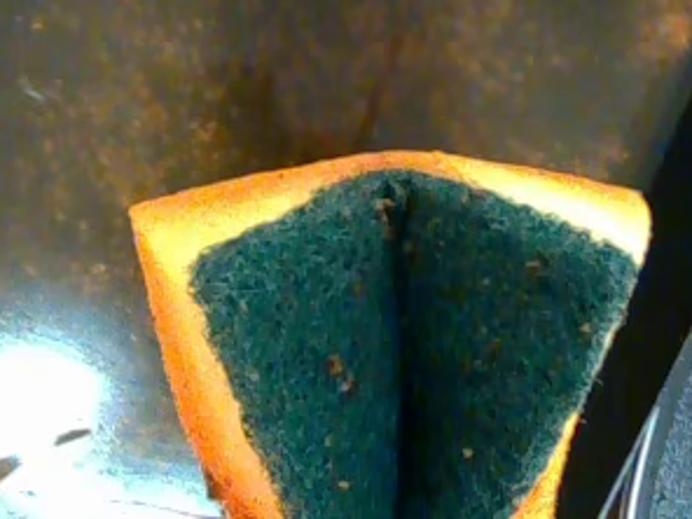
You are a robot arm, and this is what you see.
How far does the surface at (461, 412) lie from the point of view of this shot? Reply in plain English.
7.5 cm from the camera.
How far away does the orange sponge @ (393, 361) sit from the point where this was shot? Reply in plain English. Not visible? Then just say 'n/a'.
About 8.0 cm from the camera.
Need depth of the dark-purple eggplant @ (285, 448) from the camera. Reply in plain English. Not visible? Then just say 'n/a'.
n/a
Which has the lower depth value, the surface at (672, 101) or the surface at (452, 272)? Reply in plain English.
I'd say the surface at (452, 272).
